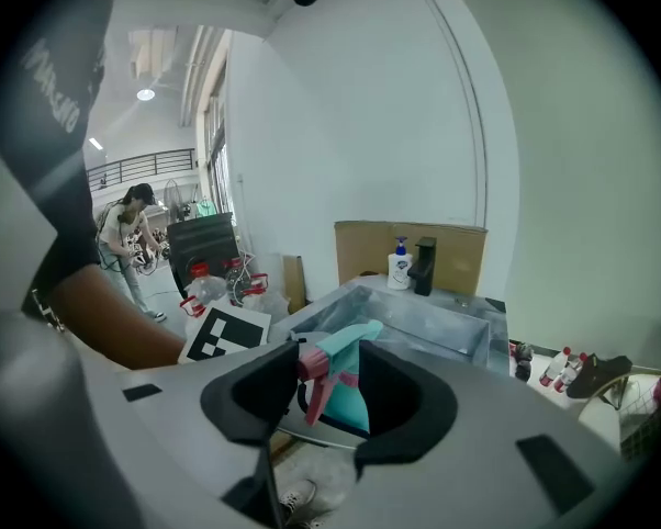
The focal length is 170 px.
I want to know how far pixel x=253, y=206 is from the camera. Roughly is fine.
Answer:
It's about 1.54 metres away.
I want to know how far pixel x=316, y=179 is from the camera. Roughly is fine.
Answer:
It's about 0.82 metres away.
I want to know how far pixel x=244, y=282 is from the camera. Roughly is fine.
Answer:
It's about 1.06 metres away.
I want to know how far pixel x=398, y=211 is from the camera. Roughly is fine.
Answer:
It's about 0.58 metres away.
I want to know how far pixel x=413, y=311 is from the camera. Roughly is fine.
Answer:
It's about 0.47 metres away.
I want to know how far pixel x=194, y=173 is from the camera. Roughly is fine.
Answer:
It's about 4.02 metres away.
